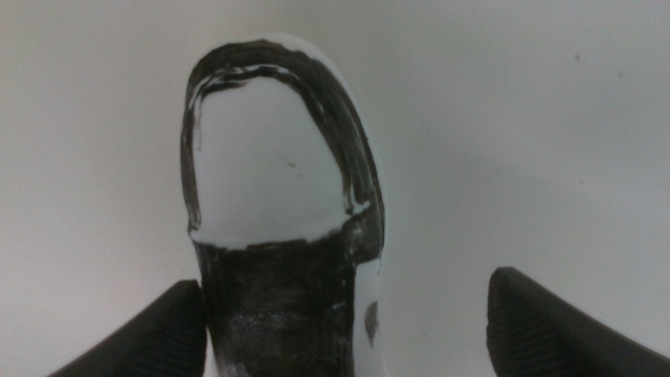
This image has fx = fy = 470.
Query: Looking at the image, is the shoe at (289, 251) situated on the gripper's left or right?
Result: left
Query: Point the gripper at the shoe at (289, 251): going by the camera picture, up or down?
Result: up
